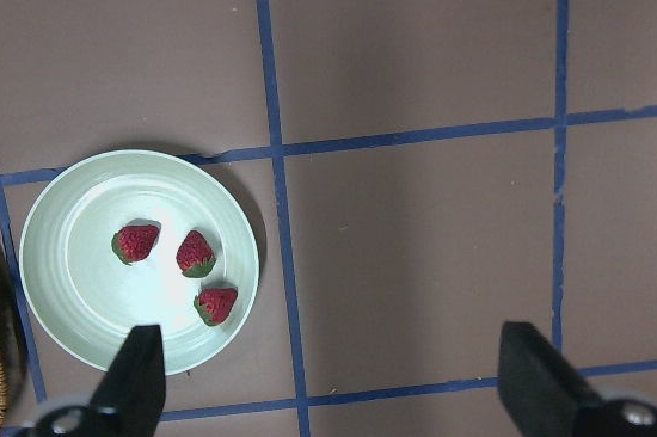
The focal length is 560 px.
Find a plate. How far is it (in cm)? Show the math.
Position in the image: (87, 296)
Opposite edges: (19, 252), (258, 269)
Apparent size = sqrt((258 - 19)**2 + (269 - 252)**2) = 240 px
Physical size ~ 18.9 cm
Depth = focal length * physical size / apparent size = 560 * 18.9 / 240 = 44.1 cm
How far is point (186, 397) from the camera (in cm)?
50.2
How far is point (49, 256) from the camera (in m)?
0.454
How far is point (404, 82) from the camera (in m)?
0.443
